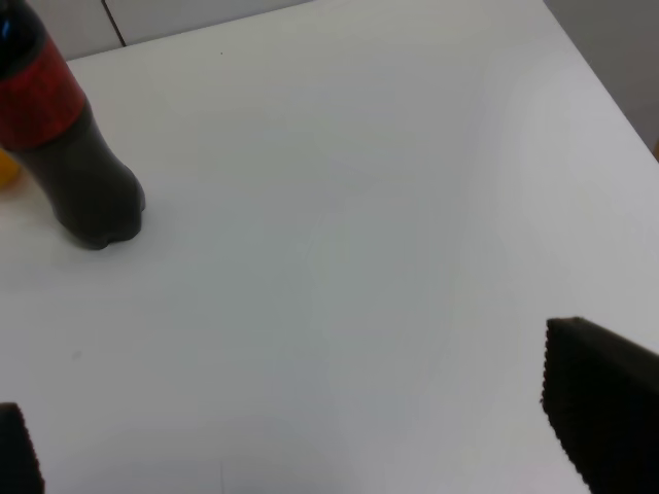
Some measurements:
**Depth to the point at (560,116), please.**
472 millimetres

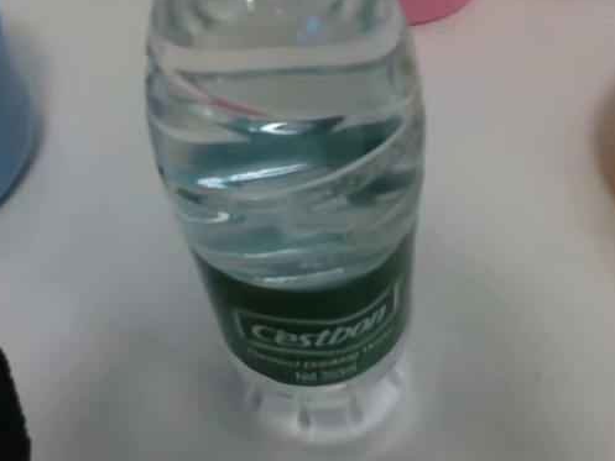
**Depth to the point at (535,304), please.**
241 millimetres

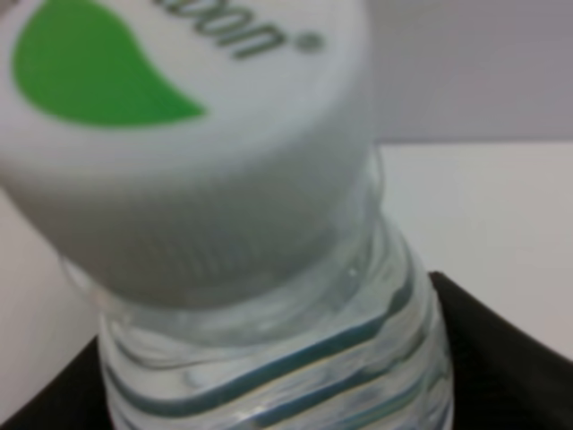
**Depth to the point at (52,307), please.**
252 millimetres

